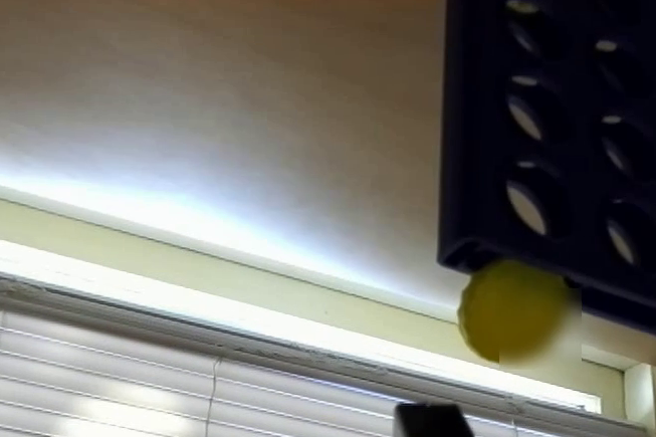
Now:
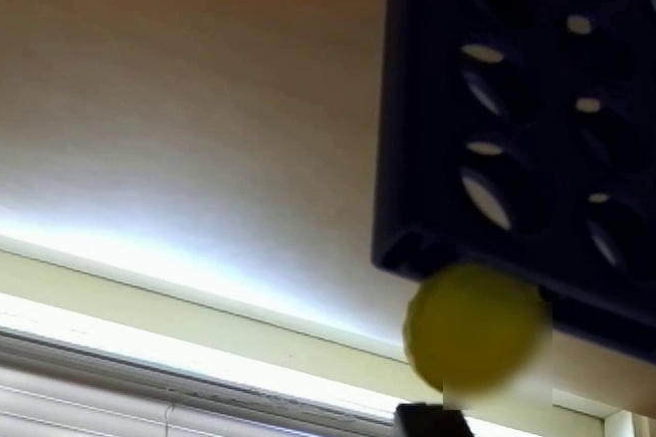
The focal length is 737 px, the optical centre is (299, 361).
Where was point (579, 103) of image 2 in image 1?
[604, 119]
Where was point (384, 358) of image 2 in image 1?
[415, 314]
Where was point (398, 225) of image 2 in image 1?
[459, 235]
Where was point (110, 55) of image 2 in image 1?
[172, 41]
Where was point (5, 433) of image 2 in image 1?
[71, 385]
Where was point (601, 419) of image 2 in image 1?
[621, 371]
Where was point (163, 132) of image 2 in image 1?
[217, 108]
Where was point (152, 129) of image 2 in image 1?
[207, 106]
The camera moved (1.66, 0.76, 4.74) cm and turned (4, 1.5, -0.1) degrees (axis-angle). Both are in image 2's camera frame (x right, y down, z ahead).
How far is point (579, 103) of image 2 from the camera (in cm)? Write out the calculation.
Same point in image 1: (604, 119)
Lens distortion: small
Corrected for the turn = (604, 119) rotated by (-4, -1.5, 0.1) degrees = (576, 177)
Parallax in y = 177 - 103 = 74 px
Pixels from centre = 177 - 361 = -184 px
Depth = (focal length * move down - pixels from centre * move ahead) / parallax = (737 * 0.76 - (-184) * 4.74) / 74 = (560.12 - (-872.16)) / 74 = 1432.28 / 74 = 19.4 cm
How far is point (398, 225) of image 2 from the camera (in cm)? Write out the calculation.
Same point in image 1: (459, 235)
Lens distortion: small
Corrected for the turn = (459, 235) rotated by (-4, -1.5, 0.1) degrees = (438, 288)
Parallax in y = 288 - 225 = 63 px
Pixels from centre = 288 - 361 = -73 px
Depth = (focal length * move down - pixels from centre * move ahead) / parallax = (737 * 0.76 - (-73) * 4.74) / 63 = (560.12 - (-346.02)) / 63 = 906.14 / 63 = 14.4 cm
